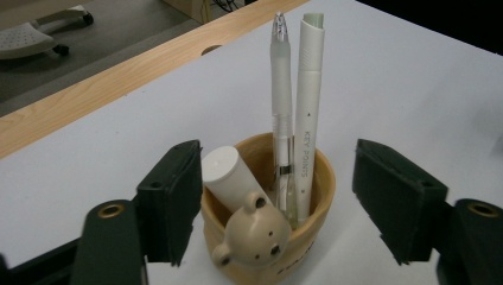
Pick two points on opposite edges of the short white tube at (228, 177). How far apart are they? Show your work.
Physical size ≈ 2.2 cm
Endpoints: (210, 189), (247, 166)
Size in the image = sqrt((247 - 210)^2 + (189 - 166)^2) = 44 px
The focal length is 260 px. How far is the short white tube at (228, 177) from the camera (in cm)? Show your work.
Depth = focal length * physical size / size in the image = 260 * 2.2 / 44 = 13.0 cm
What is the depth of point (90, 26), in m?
1.59
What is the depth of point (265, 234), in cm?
10.3
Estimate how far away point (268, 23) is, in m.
0.40
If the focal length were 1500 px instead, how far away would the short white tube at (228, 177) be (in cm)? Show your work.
Depth = focal length * physical size / size in the image = 1500 * 2.2 / 44 = 75.0 cm
